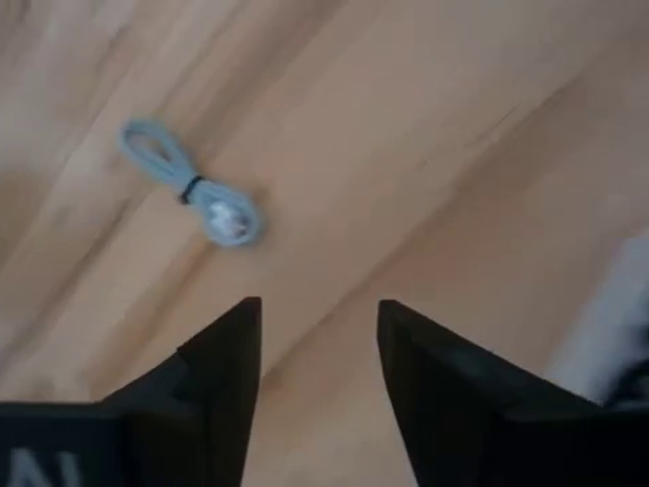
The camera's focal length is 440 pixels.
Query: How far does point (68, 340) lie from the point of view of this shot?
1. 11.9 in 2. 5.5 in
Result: 1
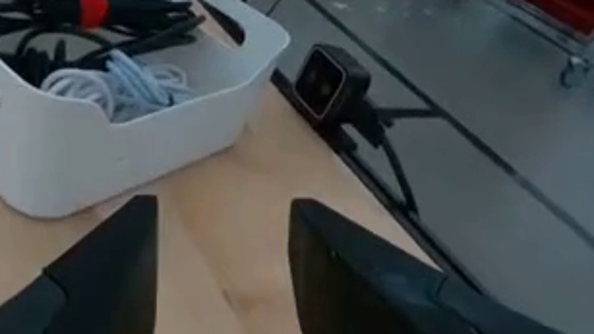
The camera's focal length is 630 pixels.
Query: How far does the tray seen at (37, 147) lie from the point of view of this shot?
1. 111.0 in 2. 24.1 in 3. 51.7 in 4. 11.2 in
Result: 4
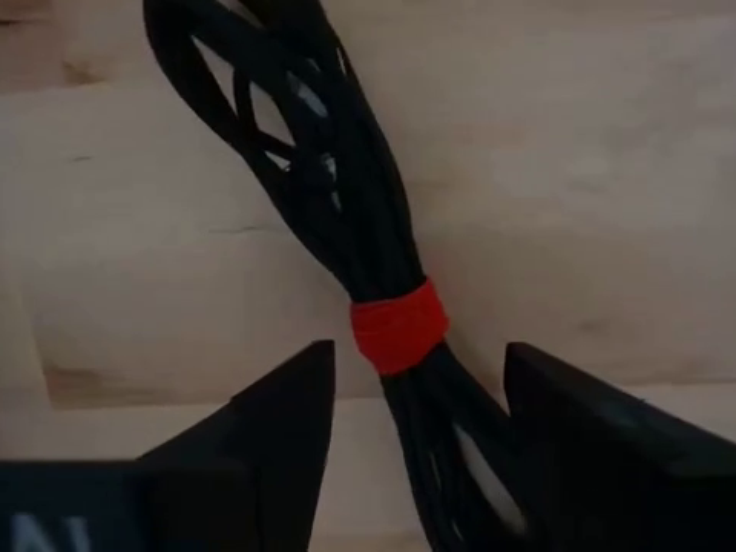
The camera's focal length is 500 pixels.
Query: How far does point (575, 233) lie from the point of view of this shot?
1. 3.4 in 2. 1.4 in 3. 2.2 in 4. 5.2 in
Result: 4
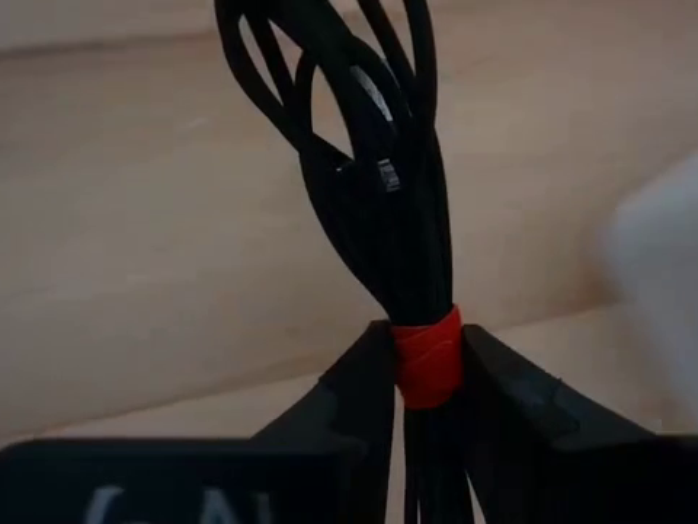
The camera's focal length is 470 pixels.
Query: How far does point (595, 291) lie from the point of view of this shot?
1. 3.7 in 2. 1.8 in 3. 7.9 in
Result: 3
